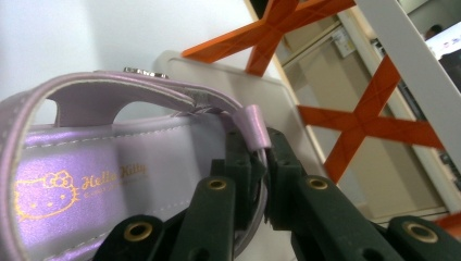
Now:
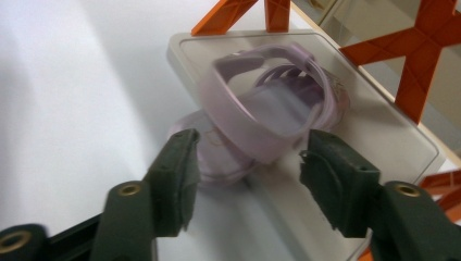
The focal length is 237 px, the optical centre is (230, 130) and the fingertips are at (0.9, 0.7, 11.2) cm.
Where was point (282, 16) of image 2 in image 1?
[261, 65]
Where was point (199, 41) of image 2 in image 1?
[186, 64]
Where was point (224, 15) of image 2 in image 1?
[215, 50]
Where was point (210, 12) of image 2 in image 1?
[205, 43]
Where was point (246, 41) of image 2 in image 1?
[225, 76]
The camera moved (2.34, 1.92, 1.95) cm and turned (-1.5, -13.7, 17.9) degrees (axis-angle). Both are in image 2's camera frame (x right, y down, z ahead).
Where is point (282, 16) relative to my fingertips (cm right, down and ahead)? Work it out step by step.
Same point in image 1: (261, 65)
Lens distortion: small
Corrected for the turn = (261, 65) rotated by (1.5, 13.7, -17.9) degrees = (297, 39)
Parallax in y = 39 − 16 = 23 px
Pixels from centre = 39 − 130 = -91 px
Depth = (focal length × move down − pixels from centre × move ahead) / parallax = (237 × 1.92 − (-91) × 1.95) / 23 = (455.04 − (-177.45)) / 23 = 632.49 / 23 = 27.5 cm
Right of the camera = (x − centre x) × depth / focal length = (282 − 230) × 27.5 / 237 = 6.0 cm
Down from the camera = (y − centre y) × depth / focal length = (16 − 130) × 27.5 / 237 = -13.2 cm
Offset = (right, down, depth) − fingertips = (6.0, -13.2, 27.5) − (0.9, 0.7, 11.2) = (5.1, -13.9, 16.3) cm
Between the fingers? no
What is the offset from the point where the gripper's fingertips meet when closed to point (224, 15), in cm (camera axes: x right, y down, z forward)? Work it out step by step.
Same point in image 1: (215, 50)
Lens distortion: small
Corrected for the turn = (215, 50) rotated by (1.5, 13.7, -17.9) degrees = (246, 43)
Parallax in y = 43 − 15 = 28 px
Pixels from centre = 43 − 130 = -87 px
Depth = (focal length × move down − pixels from centre × move ahead) / parallax = (237 × 1.92 − (-87) × 1.95) / 28 = (455.04 − (-169.65)) / 28 = 624.69 / 28 = 22.3 cm
Right of the camera = (x − centre x) × depth / focal length = (224 − 230) × 22.3 / 237 = -0.6 cm
Down from the camera = (y − centre y) × depth / focal length = (15 − 130) × 22.3 / 237 = -10.8 cm
Offset = (right, down, depth) − fingertips = (-0.6, -10.8, 22.3) − (0.9, 0.7, 11.2) = (-1.5, -11.5, 11.1) cm
Between the fingers? no
